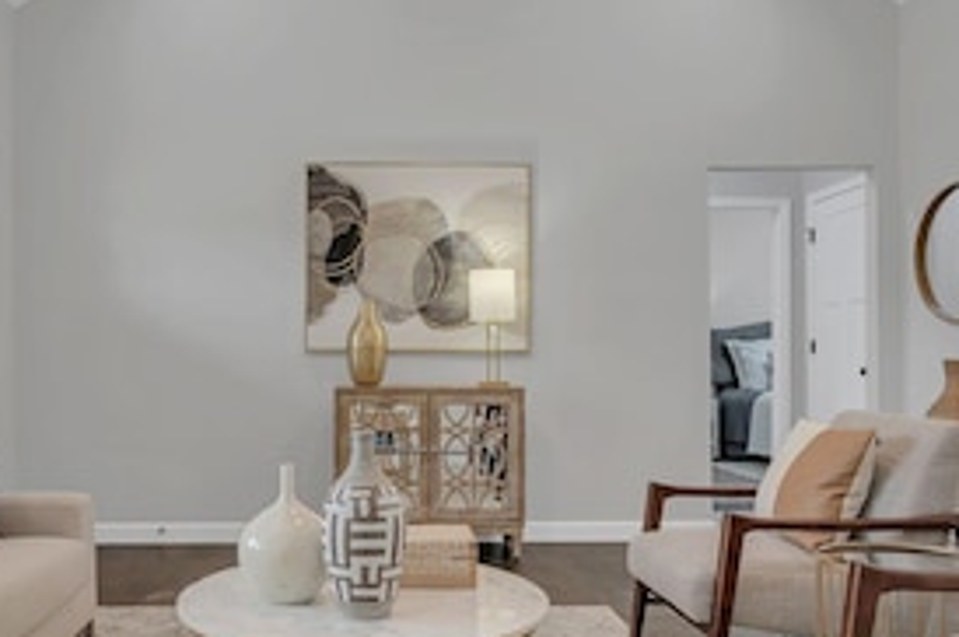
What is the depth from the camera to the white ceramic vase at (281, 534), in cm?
220.0
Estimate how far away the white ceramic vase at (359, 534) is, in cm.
208.6
